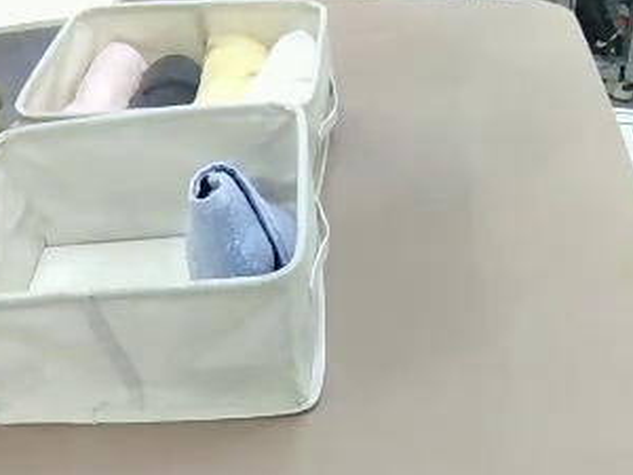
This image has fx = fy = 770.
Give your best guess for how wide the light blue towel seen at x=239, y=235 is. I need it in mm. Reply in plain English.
I'd say 66 millimetres.
